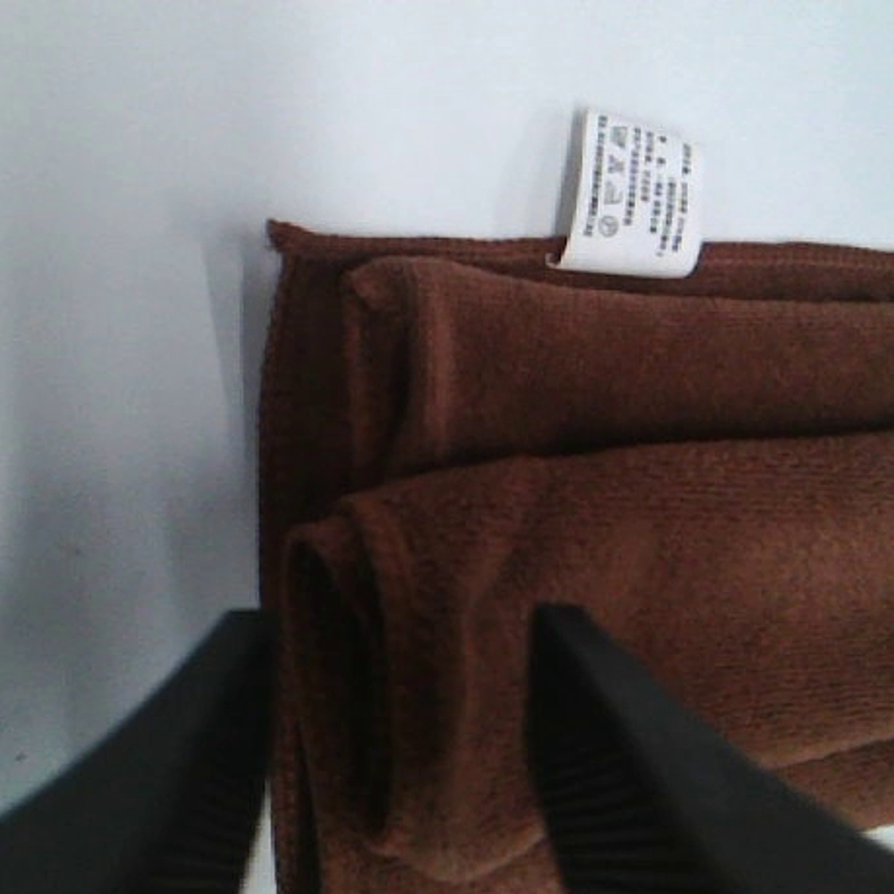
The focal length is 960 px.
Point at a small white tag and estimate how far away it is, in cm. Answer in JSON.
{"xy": [633, 219], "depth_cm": 18.0}
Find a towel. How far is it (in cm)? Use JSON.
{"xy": [785, 517], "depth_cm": 15.9}
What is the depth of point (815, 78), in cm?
20.3
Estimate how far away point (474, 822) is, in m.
0.13
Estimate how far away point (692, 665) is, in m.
0.15
